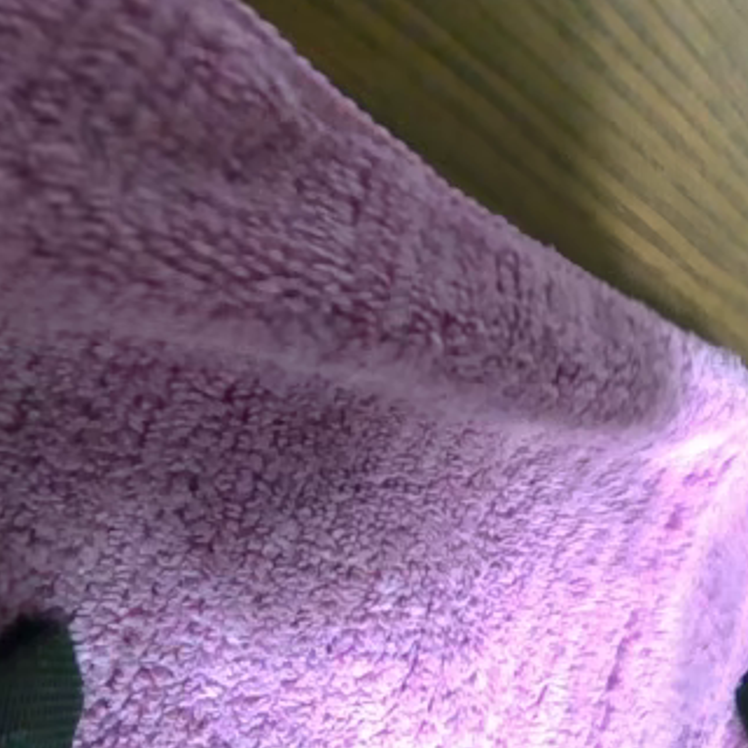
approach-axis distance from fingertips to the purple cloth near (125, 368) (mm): 16
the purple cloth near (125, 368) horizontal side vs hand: left
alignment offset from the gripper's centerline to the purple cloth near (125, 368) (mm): left 35; up 33
